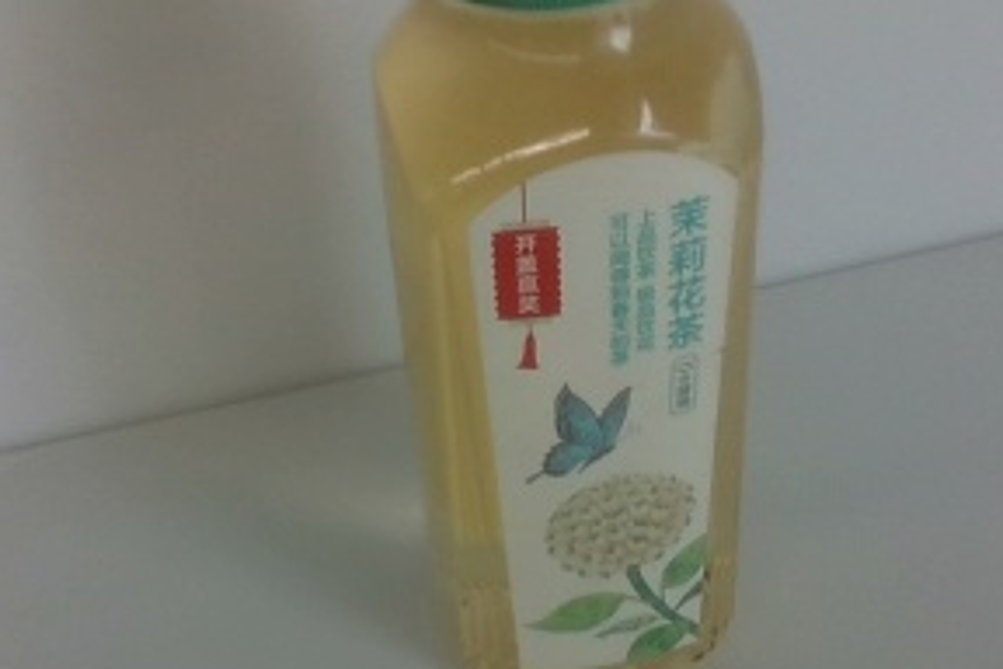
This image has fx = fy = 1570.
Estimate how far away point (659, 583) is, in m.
0.313
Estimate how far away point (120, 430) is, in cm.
41.1
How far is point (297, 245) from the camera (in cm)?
38.5
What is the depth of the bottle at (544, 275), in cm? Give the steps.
Physical size: about 6.1 cm
Edges: (398, 275), (753, 275)
Size in the image = 753 - 398 = 355 px
Distance = focal length * physical size / size in the image = 1570 * 6.1 / 355 = 27.0 cm
